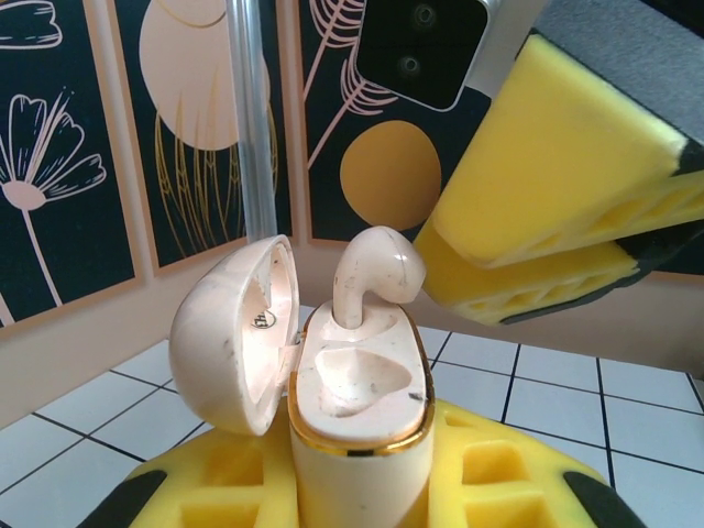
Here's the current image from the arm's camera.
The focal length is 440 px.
Query: Estimate depth: the beige charging case at <358, 385>. I need it in cm. A rough figure will do.
Result: about 7 centimeters
Query: Can you tell how far the spot at <150, 473> is from the camera in cm? A rough figure will do.
Result: about 6 centimeters
Query: From the camera, how far is the spot at <639, 314> in cm? A rough figure will do.
Result: about 61 centimeters
Query: Is it the case that the spot at <205, 410> is closer to the camera than the spot at <315, 176>? Write 1 for yes and 0 for no.
Result: 1
